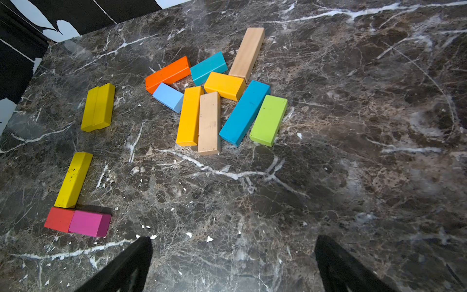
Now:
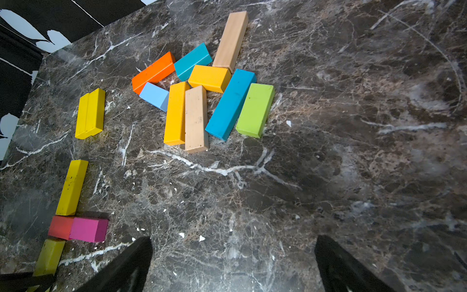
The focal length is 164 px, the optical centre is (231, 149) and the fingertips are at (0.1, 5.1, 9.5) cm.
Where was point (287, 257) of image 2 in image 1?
[293, 261]
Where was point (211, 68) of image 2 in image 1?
[227, 76]
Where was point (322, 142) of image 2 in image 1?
[330, 155]
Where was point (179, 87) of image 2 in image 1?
[195, 91]
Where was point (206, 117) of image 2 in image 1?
[219, 122]
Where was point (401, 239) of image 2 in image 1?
[400, 250]
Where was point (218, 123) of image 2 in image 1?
[232, 128]
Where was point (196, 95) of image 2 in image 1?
[211, 100]
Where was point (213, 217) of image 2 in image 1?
[222, 219]
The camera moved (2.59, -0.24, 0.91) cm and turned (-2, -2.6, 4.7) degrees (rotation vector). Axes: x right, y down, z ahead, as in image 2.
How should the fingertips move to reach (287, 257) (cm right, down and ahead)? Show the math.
Same point in image 1: (293, 261)
Lens distortion: small
Without the rotation = (293, 261) rotated by (2, 2.6, -4.7) degrees = (309, 249)
Parallax in x = 309 - 287 = 22 px
Pixels from centre = 309 - 231 = 78 px
Depth = (focal length * move right - pixels from centre * move ahead) / parallax = (164 * 2.59 - 78 * 0.91) / 22 = (424.76 - 70.98) / 22 = 353.78 / 22 = 16.1 cm
Right of the camera ≈ 5.5 cm
Down from the camera ≈ 9.8 cm
From the fingertips = (right, down, depth) - fingertips = (5.5, 9.8, 16.1) - (0.1, 5.1, 9.5) = (5.4, 4.7, 6.6) cm
Between the fingers? no
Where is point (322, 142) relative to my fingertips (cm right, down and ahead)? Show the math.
Same point in image 1: (330, 155)
Lens distortion: small
Without the rotation = (330, 155) rotated by (2, 2.6, -4.7) degrees = (340, 141)
Parallax in x = 340 - 322 = 18 px
Pixels from centre = 340 - 231 = 109 px
Depth = (focal length * move right - pixels from centre * move ahead) / parallax = (164 * 2.59 - 109 * 0.91) / 18 = (424.76 - 99.19) / 18 = 325.57 / 18 = 18.1 cm
Right of the camera = (x - centre x) * depth / focal length = (322 - 231) * 18.1 / 164 = 10.0 cm
Down from the camera = (y - centre y) * depth / focal length = (142 - 149) * 18.1 / 164 = -0.8 cm
From the fingertips = (right, down, depth) - fingertips = (10.0, -0.8, 18.1) - (0.1, 5.1, 9.5) = (9.9, -5.9, 8.6) cm
Between the fingers? no
